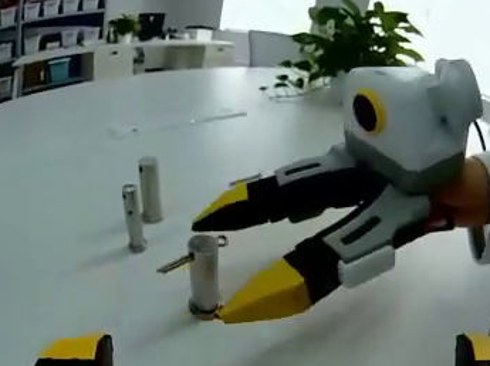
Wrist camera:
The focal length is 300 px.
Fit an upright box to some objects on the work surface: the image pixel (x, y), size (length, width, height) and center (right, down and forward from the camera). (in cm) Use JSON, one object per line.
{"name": "silver metal cylinder", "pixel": [205, 302], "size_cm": [2.2, 1.9, 6.4], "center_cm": [-2.9, 6.9, 19.7]}

